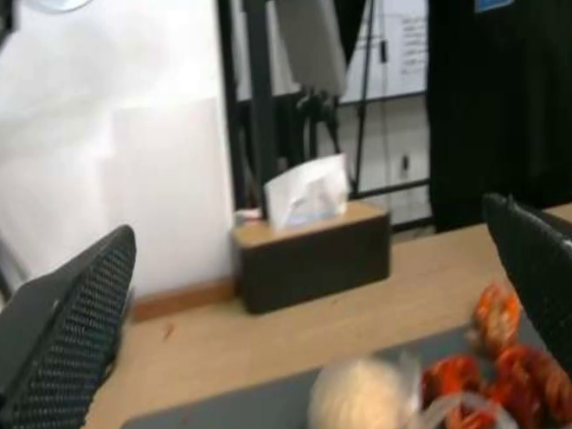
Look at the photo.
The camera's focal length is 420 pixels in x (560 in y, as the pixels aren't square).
What is the Euclidean distance between the spot at pixel (384, 146) and the wad seen at (358, 412)? Report lengths in meters.
2.384 m

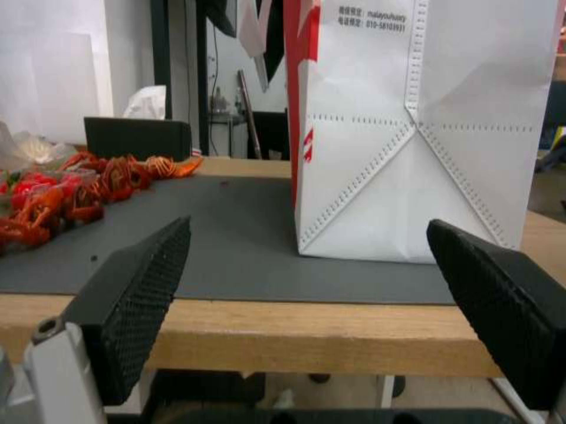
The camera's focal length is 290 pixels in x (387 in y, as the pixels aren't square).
What is the Euclidean distance between the spot at pixel (62, 60) and the takeout bag seen at (413, 147)? Report lengths in meters.
0.874 m

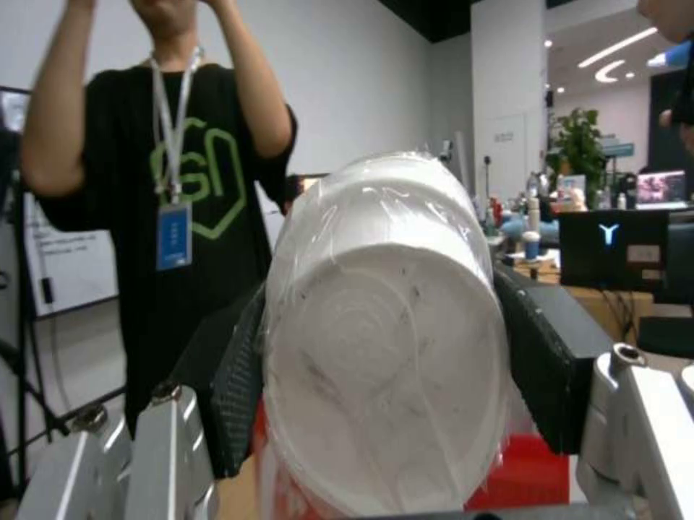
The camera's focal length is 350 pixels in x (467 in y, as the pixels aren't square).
What is the Euclidean distance between the spot at pixel (236, 38) and the spot at pixel (170, 72)? Report lengths in meters.
0.194 m

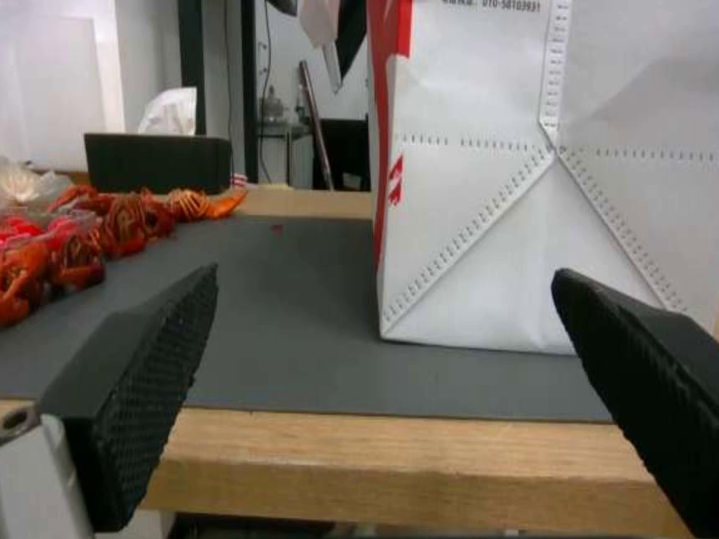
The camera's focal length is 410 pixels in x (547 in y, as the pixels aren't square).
What is the Euclidean distance between the bag seen at (532, 167) and the spot at pixel (672, 519)? Report lengths in meters.
0.141 m

